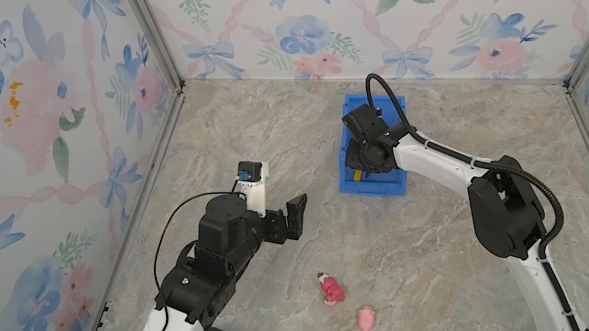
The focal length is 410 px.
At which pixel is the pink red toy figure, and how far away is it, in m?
(333, 293), 0.819 m
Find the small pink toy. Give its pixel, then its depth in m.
(367, 317), 0.805 m
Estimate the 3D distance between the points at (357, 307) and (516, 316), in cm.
31.6
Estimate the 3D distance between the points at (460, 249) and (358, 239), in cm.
22.5
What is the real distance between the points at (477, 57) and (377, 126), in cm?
53.4
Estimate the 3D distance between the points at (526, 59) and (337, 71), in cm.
55.1
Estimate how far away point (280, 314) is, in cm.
82.7
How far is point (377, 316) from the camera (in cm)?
82.0
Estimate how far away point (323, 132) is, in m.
1.115
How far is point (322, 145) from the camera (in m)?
1.086
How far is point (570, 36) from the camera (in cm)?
113.2
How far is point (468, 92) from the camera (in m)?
1.207
